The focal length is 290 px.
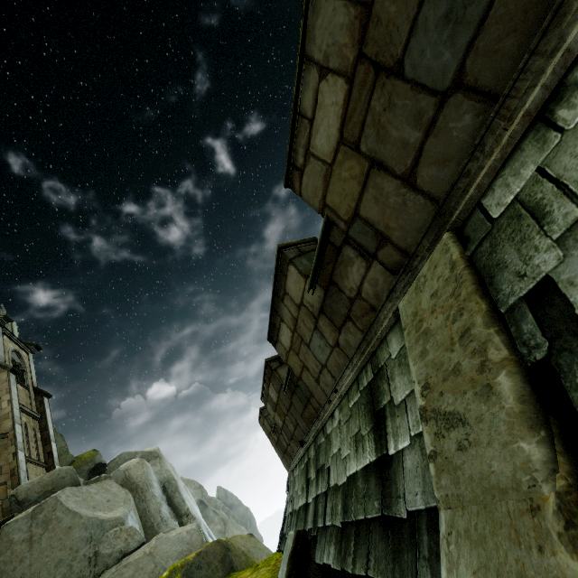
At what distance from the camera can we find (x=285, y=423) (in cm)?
755

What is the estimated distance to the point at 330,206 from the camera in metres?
3.00

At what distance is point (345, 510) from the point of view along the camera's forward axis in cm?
312

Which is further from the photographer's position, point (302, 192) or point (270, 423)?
point (270, 423)

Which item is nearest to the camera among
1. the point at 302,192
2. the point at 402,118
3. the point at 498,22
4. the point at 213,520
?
the point at 498,22

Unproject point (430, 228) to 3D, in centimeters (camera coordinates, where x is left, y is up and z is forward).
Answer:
(-104, 45, 212)

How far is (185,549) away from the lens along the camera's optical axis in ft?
40.4

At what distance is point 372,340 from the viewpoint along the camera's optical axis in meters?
3.01

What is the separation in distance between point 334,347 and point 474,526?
278 centimetres

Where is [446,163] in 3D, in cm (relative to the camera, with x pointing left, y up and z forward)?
(-103, 83, 189)

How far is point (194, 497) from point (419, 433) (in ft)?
243

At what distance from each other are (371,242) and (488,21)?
5.11 ft

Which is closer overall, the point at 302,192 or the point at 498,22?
the point at 498,22

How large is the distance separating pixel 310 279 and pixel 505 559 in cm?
308

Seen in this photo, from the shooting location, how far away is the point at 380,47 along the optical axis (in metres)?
1.98

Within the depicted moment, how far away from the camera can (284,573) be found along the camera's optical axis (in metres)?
3.88

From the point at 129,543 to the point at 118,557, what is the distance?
54 cm

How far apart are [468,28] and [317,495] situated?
5.69 metres

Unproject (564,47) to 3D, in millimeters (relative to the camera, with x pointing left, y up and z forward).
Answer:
(-1102, 968, 1158)

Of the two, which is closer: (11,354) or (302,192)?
(302,192)

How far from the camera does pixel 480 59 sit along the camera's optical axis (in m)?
1.55

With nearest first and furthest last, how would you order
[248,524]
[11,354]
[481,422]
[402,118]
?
[481,422] < [402,118] < [11,354] < [248,524]

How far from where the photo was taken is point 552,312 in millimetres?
1127
